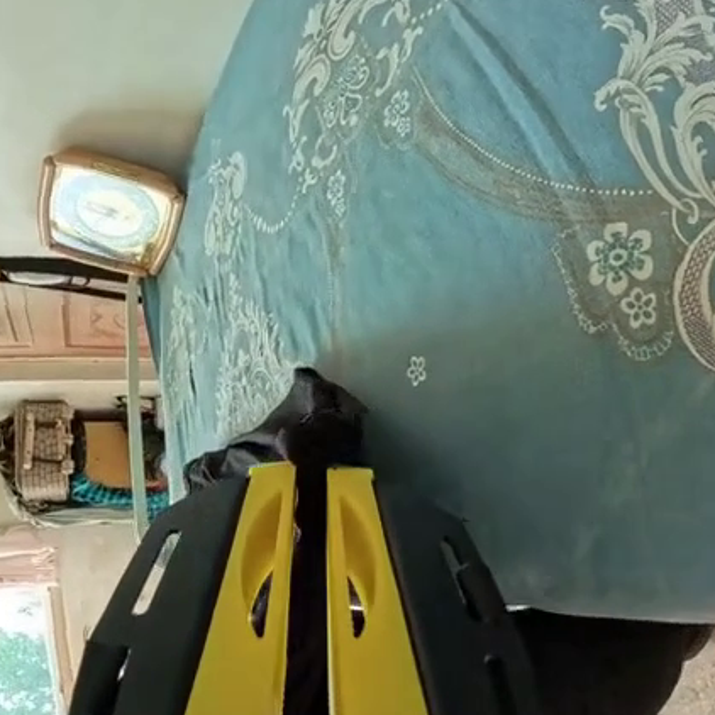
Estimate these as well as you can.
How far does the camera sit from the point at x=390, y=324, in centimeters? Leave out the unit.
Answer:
47.8
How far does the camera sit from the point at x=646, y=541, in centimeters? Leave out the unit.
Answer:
23.6
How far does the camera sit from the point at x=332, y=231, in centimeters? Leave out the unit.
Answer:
59.4
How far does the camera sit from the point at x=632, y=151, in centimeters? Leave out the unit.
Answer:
26.8
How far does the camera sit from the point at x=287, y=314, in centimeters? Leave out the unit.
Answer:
69.6
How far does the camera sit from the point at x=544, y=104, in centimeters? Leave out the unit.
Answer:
32.6
